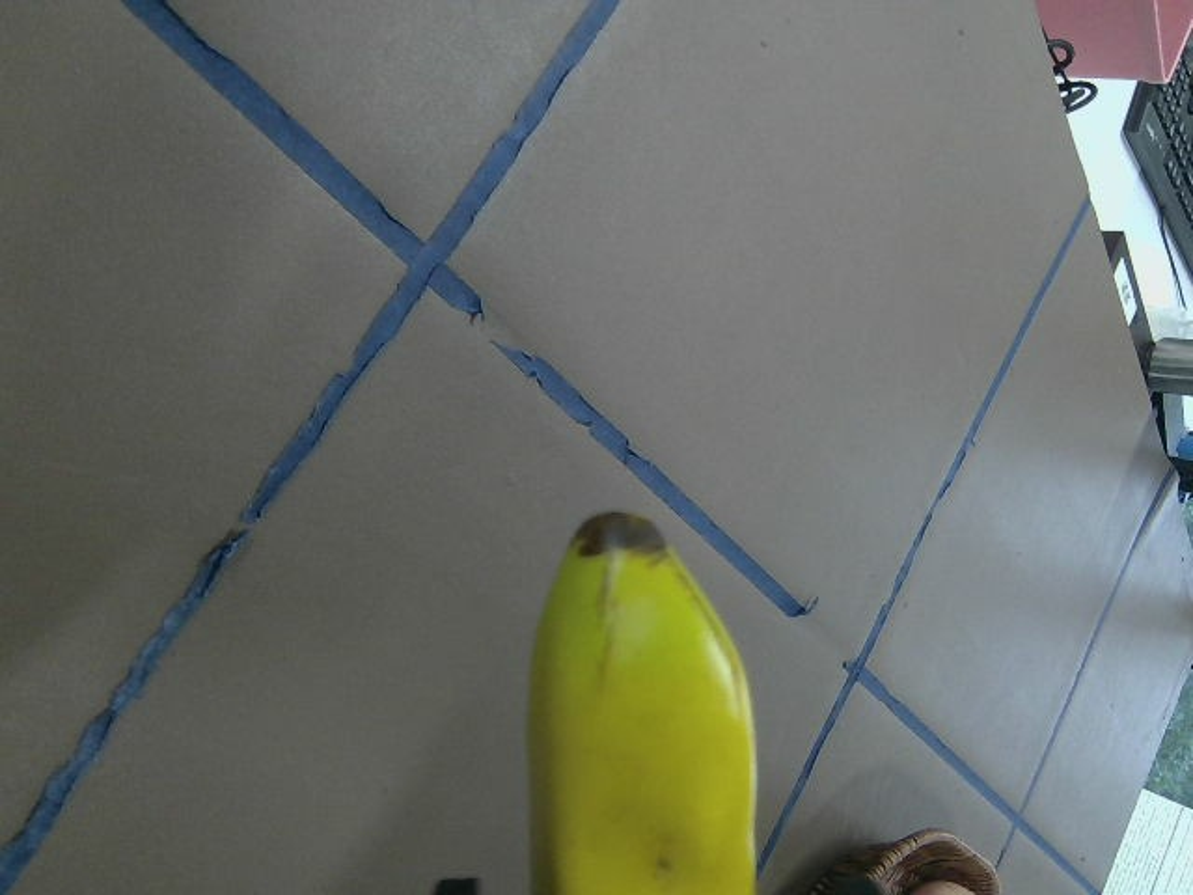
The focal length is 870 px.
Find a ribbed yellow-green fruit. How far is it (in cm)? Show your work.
Location: (640, 694)
Edges: (532, 703), (750, 703)
Size in pixels = 750 - 532 = 218 px
Physical size ≈ 3.8 cm
Distance = focal length * physical size / size in pixels = 870 * 3.8 / 218 = 15.2 cm
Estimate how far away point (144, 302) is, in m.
0.244
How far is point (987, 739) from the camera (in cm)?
71.8
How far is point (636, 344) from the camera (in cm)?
37.2
